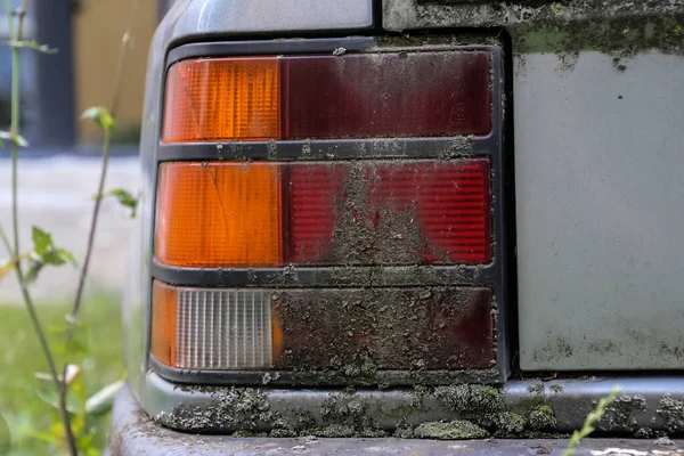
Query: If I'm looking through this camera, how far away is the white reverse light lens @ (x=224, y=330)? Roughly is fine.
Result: 33 inches.
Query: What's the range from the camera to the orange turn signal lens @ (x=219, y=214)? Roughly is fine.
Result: 33 inches.
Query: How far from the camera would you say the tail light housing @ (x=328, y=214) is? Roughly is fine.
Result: 33 inches.
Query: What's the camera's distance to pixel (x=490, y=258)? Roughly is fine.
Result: 33 inches.
